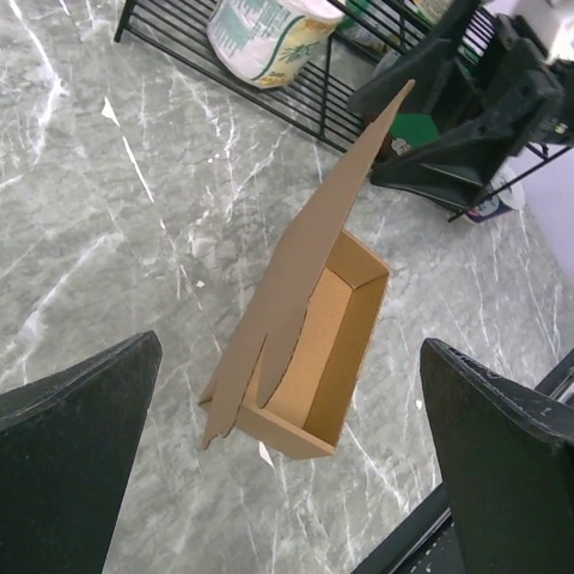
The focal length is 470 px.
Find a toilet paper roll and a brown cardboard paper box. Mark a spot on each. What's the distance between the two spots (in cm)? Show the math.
Toilet paper roll: at (263, 41), depth ≈ 41.6 cm
Brown cardboard paper box: at (333, 278), depth ≈ 44.8 cm
Difference in the image plane ≈ 22.1 cm
Depth difference = 44.8 − 41.6 = 3.2 cm
Distance = √(difference in the image plane² + depth difference²) = √(22.1² + 3.2²) = 22.3 cm
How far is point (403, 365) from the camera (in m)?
0.467
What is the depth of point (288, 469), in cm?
36.1
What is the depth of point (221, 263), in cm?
39.1
